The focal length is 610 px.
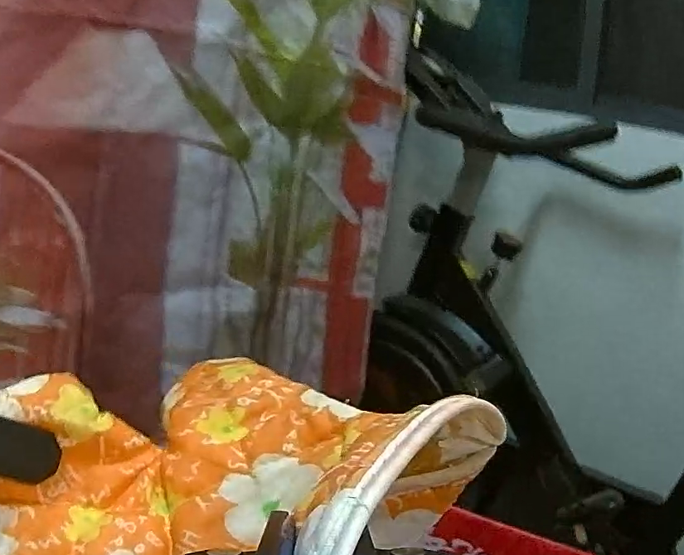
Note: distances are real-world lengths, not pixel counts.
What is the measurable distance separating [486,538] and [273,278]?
624 millimetres

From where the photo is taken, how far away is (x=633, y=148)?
1119 mm

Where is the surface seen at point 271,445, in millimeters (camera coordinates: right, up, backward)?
(-22, -53, -190)

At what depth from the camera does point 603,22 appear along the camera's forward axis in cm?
125.9

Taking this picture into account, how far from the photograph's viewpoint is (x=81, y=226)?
2.205 feet

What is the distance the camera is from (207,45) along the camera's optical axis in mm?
732

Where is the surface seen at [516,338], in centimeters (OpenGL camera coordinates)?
(37.4, -12.3, -128.6)

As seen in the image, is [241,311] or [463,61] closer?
[241,311]

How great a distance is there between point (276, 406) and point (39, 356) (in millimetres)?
570

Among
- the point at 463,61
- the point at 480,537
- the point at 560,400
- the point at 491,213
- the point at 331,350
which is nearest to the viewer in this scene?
the point at 480,537

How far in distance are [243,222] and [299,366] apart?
26.2 centimetres

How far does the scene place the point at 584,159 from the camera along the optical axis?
1172mm

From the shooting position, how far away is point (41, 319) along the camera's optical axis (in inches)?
25.87

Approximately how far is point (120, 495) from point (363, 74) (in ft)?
2.754

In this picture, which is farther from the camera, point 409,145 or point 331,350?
point 409,145

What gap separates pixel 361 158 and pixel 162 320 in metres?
0.401

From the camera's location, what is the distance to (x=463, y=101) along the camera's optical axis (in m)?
1.112

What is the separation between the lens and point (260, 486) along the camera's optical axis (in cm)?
17.8

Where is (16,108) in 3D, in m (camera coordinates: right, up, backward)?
(-0.340, 0.193, -0.580)

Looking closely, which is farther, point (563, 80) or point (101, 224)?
point (563, 80)

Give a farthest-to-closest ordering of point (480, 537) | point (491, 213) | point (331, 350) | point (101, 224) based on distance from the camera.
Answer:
1. point (491, 213)
2. point (331, 350)
3. point (101, 224)
4. point (480, 537)

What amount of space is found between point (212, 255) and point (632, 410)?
84.7 cm

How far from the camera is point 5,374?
633mm
